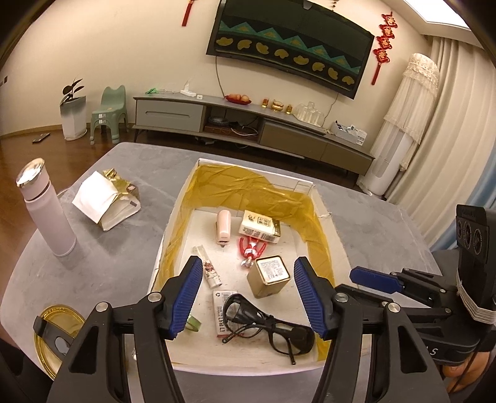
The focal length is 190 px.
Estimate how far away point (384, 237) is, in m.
0.497
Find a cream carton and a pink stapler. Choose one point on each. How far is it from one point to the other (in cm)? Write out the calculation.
Cream carton: pixel (259, 230), depth ~ 34.1 cm
Pink stapler: pixel (223, 226), depth ~ 33.2 cm
Difference across the image ~ 6.4 cm
Depth difference = 34.1 - 33.2 = 0.9 cm
Straight-line distance = sqrt(difference across the image**2 + depth difference**2) = sqrt(6.4**2 + 0.9**2) = 6.5 cm
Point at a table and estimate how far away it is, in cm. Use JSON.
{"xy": [102, 248], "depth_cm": 26.4}
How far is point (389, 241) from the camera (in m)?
0.488
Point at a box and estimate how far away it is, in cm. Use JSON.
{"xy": [171, 224], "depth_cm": 21.4}
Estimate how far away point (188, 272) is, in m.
0.097
